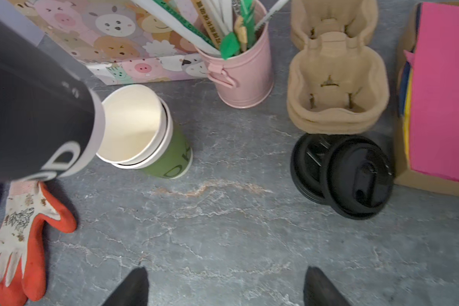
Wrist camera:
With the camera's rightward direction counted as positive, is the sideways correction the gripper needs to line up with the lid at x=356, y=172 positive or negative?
positive

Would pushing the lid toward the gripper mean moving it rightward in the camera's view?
no

